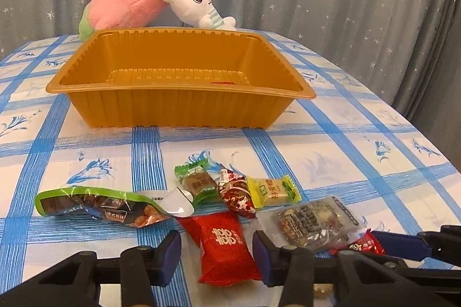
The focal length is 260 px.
Prompt: If the robot grabbed at the view's centre and missed the pink plush toy, which way should the next attempt move, left or right?
Response: left

Prompt: If an outpainting tool extended the scene outward past the pink plush toy, away from the green-wrapped brown bar, which border would grow, left or right?
Response: left

Prompt: Pushing the yellow-green wrapped sweet in a straight line until it touches the green-wrapped brown bar: which way does the yellow-green wrapped sweet travel in the camera's view, left or right?
Response: left

Prompt: Would the white plush rabbit need a longer hook than the red-and-silver foil candy @ 235,192 to pull it in to the camera?
Response: yes

Prompt: If this image were a map with north pointing up, which of the red-and-silver foil candy @ 235,192 or the pink plush toy would lie further north?
Response: the pink plush toy

Prompt: In the camera view, does sliding the yellow-green wrapped sweet away from the white plush rabbit mean moving it left or right?
Response: right

